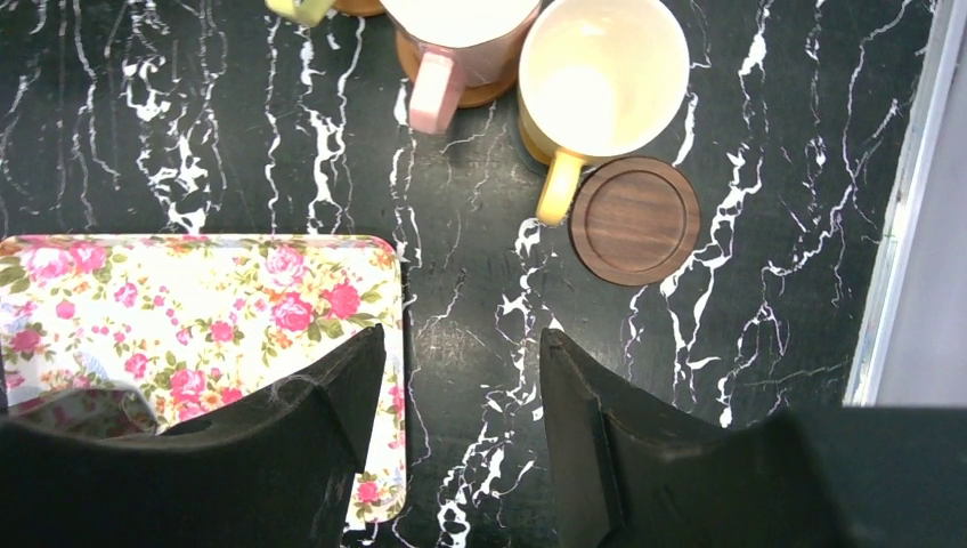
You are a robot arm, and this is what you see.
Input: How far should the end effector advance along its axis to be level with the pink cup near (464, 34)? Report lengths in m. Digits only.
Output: 0.146
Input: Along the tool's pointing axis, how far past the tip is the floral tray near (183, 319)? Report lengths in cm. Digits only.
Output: 13.2
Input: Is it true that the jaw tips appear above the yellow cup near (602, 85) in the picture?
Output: no
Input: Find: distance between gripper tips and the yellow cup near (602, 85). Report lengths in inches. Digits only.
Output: 9.6
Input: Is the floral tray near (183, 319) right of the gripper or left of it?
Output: left
